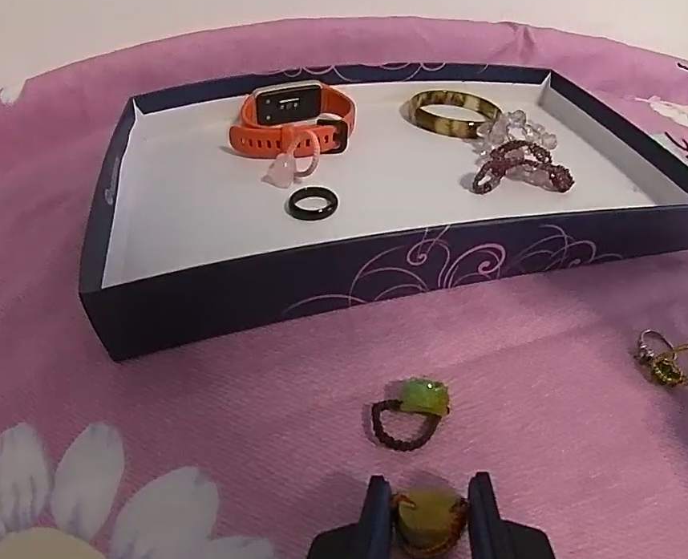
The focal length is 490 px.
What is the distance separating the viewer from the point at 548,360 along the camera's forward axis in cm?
16.1

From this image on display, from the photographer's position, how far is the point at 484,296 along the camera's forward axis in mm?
184

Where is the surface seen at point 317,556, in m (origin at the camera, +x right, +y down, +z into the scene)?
(-0.007, 0.054, 0.086)

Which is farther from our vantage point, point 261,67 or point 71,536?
point 261,67

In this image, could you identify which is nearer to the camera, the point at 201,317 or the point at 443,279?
the point at 201,317

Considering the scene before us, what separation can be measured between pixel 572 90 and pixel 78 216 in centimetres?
32.9

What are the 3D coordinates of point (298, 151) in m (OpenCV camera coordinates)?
(-0.025, -0.069, 0.257)

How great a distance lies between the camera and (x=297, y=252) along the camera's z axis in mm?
155

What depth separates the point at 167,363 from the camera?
160mm

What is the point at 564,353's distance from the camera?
0.536 ft

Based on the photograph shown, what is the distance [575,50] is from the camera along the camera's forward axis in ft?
1.388

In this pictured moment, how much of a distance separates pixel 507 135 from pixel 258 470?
0.721 feet

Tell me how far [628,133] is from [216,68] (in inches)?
11.67

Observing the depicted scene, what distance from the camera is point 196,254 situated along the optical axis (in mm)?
200

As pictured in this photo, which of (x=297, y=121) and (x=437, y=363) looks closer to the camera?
(x=437, y=363)

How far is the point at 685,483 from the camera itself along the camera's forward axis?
0.121 meters
